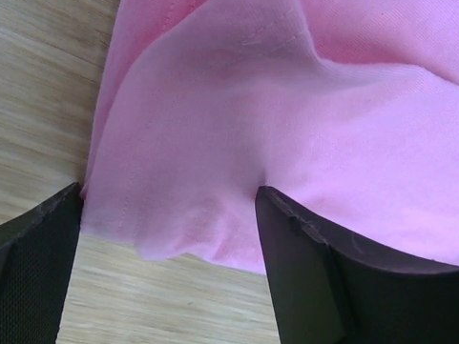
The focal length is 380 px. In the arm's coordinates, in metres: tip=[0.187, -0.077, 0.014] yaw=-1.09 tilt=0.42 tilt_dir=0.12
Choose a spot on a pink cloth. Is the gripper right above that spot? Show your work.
Pink cloth: pixel (297, 55)
Going straight down, the gripper lands at: (171, 194)
Offset right in the picture: about 0.039 m
Offset up in the picture: about 0.057 m
Picture right, in the arm's axes = (cos(yaw), sin(yaw)) = (cos(-1.09), sin(-1.09)) = (0.462, -0.887)
Picture up, in the arm's axes = (-sin(yaw), cos(yaw)) = (0.887, 0.462)
Move = offset right * picture right + offset up * picture up = 0.039 * (0.462, -0.887) + 0.057 * (0.887, 0.462) = (0.069, -0.008) m
Target = tip + move = (0.187, -0.077) + (0.069, -0.008) = (0.256, -0.085) m
Distance to move = sqrt(0.069^2 + (-0.008)^2) = 0.069 m
Lined up (within 0.02 m)? 0.069 >= 0.02, so no
